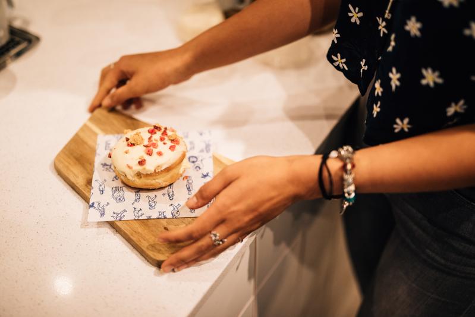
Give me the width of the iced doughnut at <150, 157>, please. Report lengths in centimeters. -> 9 cm
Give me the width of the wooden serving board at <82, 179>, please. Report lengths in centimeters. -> 19 cm
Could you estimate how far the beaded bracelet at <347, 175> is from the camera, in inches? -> 21 in
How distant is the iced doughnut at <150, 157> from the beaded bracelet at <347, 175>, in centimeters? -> 22 cm
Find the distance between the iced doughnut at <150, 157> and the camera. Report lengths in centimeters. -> 61 cm
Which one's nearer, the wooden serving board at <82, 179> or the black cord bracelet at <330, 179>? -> the black cord bracelet
